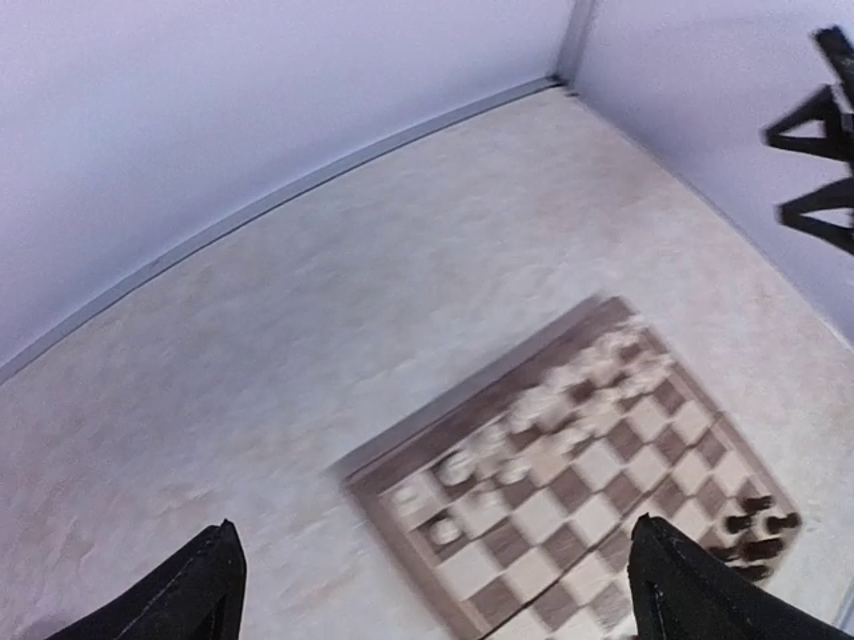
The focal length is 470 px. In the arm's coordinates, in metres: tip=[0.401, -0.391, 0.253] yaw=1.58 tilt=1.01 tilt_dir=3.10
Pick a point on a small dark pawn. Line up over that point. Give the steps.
Small dark pawn: at (763, 550)
Spot straight below the gripper: (405, 573)
Error right in the image: about 0.285 m
Error up in the image: about -0.019 m (measured in the arm's xy plane; from this camera angle, the point appears above the landing spot)
Image right, in the arm's axes = (cos(yaw), sin(yaw)) = (cos(1.58), sin(1.58)) = (-0.009, 1.000)
Image up, in the arm's axes = (-sin(yaw), cos(yaw)) = (-1.000, -0.009)
Move = error right * image right + error up * image up = 0.285 * (-0.009, 1.000) + (-0.019) * (-1.000, -0.009) = (0.016, 0.285) m
Goal = tip + move = (0.401, -0.391) + (0.016, 0.285) = (0.417, -0.106) m
Distance to move = sqrt(0.016^2 + 0.285^2) = 0.285 m
Lined up already (within 0.02 m)? 0.285 >= 0.02, so no
